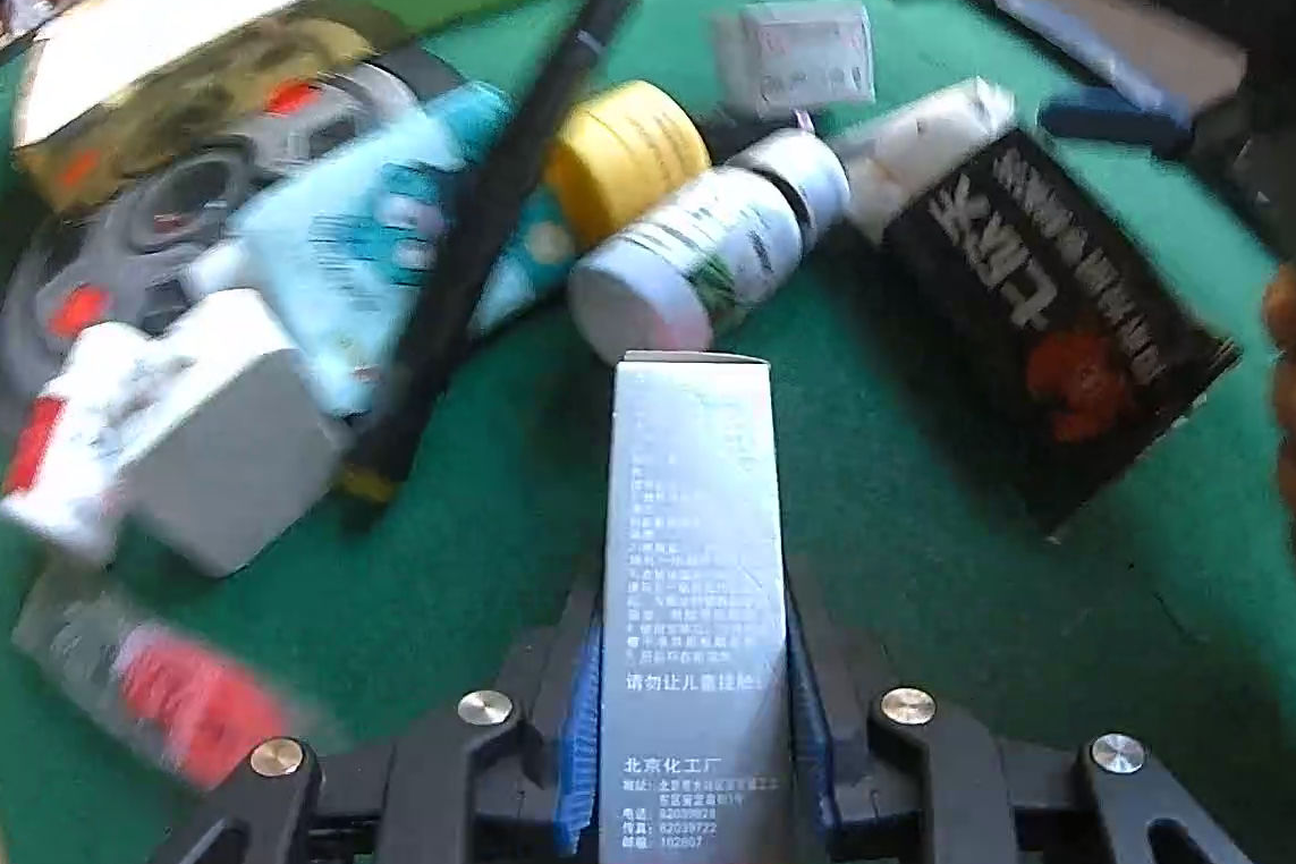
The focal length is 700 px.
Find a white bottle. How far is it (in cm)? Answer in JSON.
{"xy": [663, 287], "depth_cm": 14.3}
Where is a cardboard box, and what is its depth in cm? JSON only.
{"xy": [695, 762], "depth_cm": 8.7}
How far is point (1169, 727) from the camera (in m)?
0.123
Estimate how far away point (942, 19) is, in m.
0.308
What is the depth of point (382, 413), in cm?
14.0
